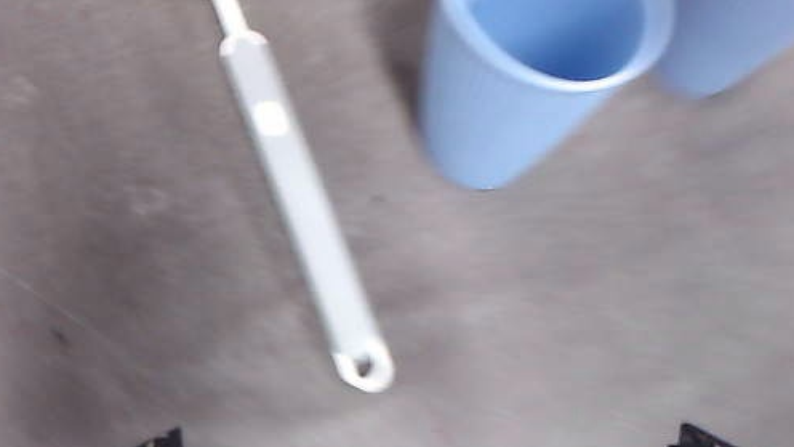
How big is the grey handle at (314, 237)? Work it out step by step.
Physical span: about 17.1 cm
Opposite edges: (236, 36), (375, 391)
Span in pixels = sqrt((375 - 236)^2 + (391 - 36)^2) = 381 px
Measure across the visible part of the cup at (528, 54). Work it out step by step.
Physical span: about 8.6 cm
Opposite edges: (426, 54), (658, 54)
Span in pixels = 658 - 426 = 232 px
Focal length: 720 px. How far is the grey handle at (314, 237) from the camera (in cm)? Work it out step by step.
Distance = focal length * physical span / span in pixels = 720 * 17.1 / 381 = 32.3 cm
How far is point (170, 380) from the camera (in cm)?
29.3
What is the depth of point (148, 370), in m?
0.292
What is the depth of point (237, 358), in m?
0.301
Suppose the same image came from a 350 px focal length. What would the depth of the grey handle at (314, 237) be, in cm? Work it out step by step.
Distance = focal length * physical span / span in pixels = 350 * 17.1 / 381 = 15.7 cm
